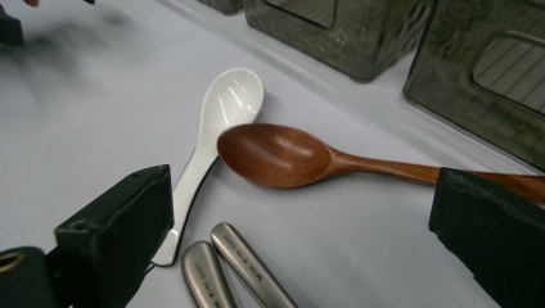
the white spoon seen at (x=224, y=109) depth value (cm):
18
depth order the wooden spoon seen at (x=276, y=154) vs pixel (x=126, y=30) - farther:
pixel (x=126, y=30)
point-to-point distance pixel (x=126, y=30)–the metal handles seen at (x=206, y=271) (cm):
29
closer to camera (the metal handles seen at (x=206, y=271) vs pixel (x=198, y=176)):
metal handles seen at (x=206, y=271)
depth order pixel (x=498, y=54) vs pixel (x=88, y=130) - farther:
pixel (x=88, y=130)
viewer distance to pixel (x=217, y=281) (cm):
13
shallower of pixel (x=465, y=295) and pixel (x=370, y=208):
pixel (x=465, y=295)
